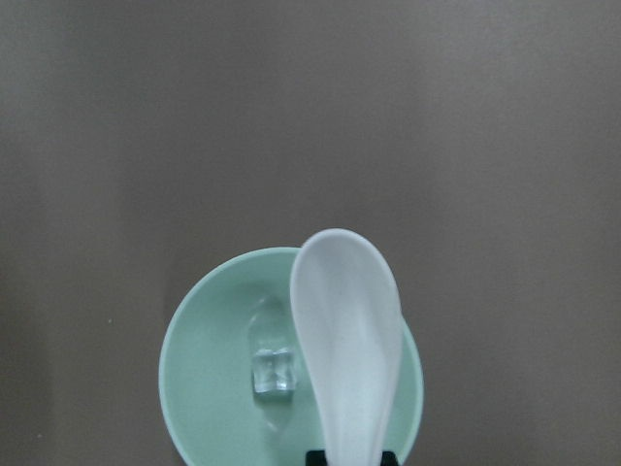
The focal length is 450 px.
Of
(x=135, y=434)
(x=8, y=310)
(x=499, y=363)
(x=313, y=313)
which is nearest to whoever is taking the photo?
(x=313, y=313)

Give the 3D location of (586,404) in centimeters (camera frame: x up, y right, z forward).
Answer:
(-9.7, 15.4, 25.0)

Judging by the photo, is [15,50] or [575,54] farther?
[15,50]

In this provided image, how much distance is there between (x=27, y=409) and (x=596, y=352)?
0.359 metres

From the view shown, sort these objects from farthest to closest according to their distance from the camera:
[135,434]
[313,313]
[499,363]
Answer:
1. [135,434]
2. [499,363]
3. [313,313]

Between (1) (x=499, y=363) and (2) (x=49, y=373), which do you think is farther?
(2) (x=49, y=373)

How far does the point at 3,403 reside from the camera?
0.999 ft

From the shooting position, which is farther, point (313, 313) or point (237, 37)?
point (237, 37)

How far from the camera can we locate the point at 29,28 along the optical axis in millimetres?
325

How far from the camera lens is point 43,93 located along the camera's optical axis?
31.9 centimetres

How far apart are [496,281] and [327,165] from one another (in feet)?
0.401

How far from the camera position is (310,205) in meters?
0.282

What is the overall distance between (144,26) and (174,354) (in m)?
0.224

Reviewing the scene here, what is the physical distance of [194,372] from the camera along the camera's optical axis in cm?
24.6

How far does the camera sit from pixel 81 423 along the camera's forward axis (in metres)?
0.294

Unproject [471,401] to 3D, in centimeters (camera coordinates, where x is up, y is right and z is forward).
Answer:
(-9.8, 9.2, 25.9)

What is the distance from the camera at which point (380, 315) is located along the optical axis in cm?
16.8

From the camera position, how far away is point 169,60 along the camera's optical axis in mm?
305

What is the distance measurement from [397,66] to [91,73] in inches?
8.28

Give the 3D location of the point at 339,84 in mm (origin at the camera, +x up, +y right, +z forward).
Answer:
(93, 17, 285)

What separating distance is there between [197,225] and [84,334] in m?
0.106

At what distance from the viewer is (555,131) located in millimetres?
263

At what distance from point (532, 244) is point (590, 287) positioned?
39 mm
